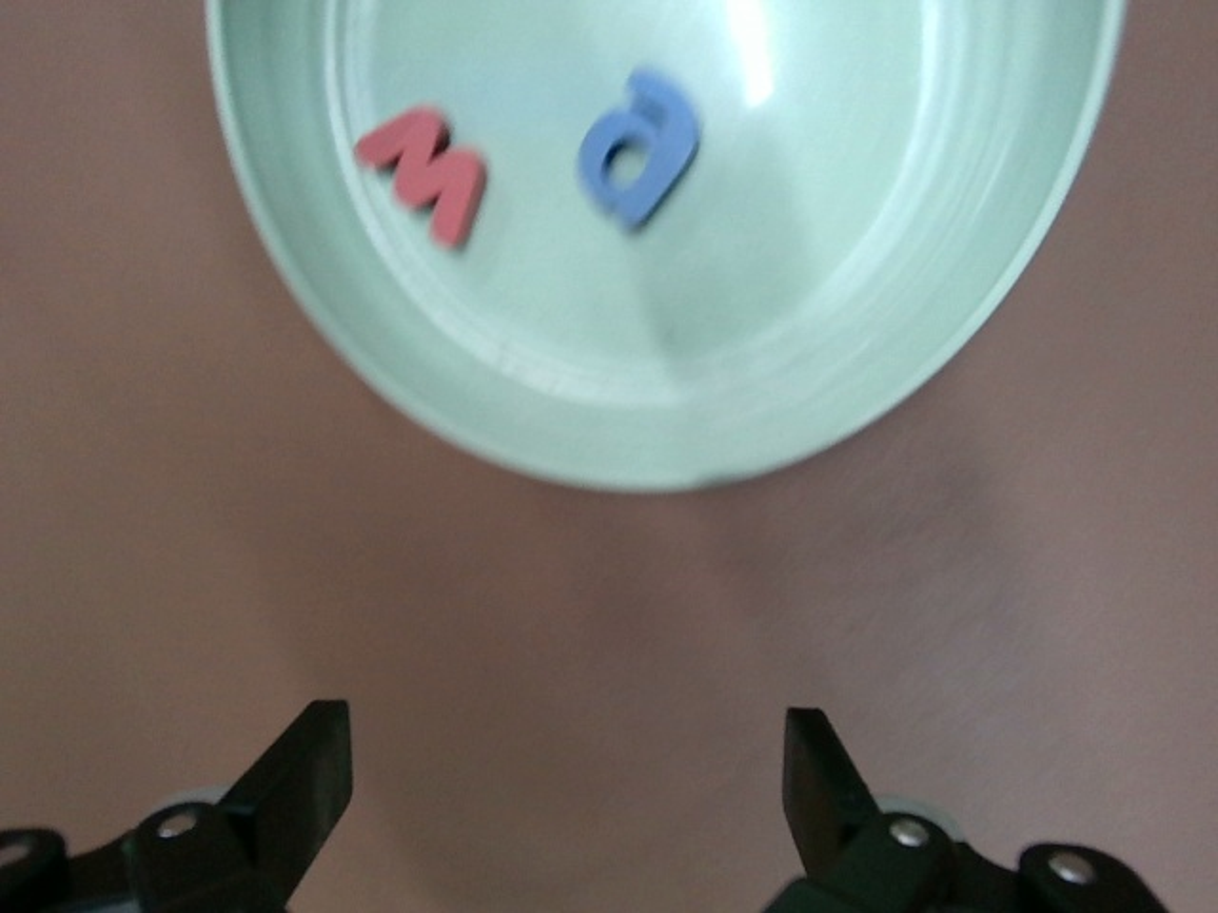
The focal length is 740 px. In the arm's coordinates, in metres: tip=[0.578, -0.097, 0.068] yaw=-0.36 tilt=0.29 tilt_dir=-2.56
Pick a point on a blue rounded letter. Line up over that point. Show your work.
Blue rounded letter: pixel (642, 149)
Spot straight below the gripper: (622, 586)
Gap right in the image ≈ 0.010 m
Gap up in the image ≈ 0.128 m
Image right, in the arm's axes = (cos(yaw), sin(yaw)) = (cos(-0.36), sin(-0.36)) = (0.936, -0.352)
Image up, in the arm's axes = (-sin(yaw), cos(yaw)) = (0.352, 0.936)
Move = gap right · image right + gap up · image up = 0.010 · (0.936, -0.352) + 0.128 · (0.352, 0.936) = (0.054, 0.116) m
Goal = tip + move = (0.578, -0.097) + (0.054, 0.116) = (0.632, 0.019) m
Distance to move = √(0.054² + 0.116²) = 0.128 m
Lined up to begin with (within 0.02 m)? 0.128 ≥ 0.02, so no
